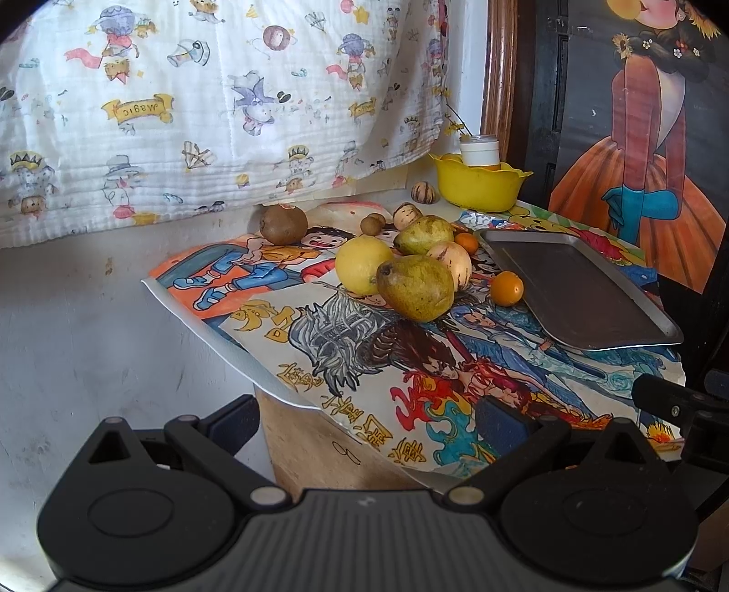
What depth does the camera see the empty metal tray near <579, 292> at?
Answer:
36 centimeters.
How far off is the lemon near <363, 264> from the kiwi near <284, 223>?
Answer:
16 centimeters.
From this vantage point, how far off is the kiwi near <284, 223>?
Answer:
39 centimeters.
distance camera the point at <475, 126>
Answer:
71 centimeters.
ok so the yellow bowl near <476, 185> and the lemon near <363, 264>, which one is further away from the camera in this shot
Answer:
The yellow bowl.
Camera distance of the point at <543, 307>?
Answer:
32 centimeters.
